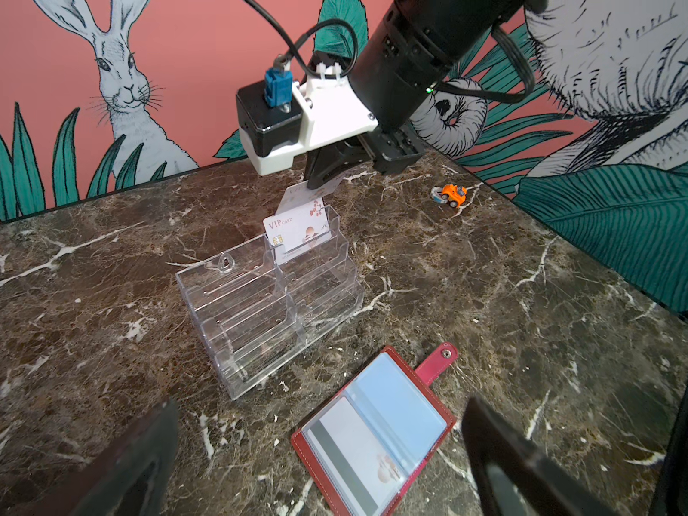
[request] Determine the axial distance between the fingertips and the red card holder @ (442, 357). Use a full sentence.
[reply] Counting only the direction the gripper points, the red card holder @ (442, 357) is ahead of the jaw tips by 0.196 m.
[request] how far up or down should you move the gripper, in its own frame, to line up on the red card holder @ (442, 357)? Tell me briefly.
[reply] Shift 0.179 m down.
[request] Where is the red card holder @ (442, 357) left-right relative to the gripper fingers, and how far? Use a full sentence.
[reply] To be in line with the red card holder @ (442, 357), the fingertips should slide 0.150 m to the right.
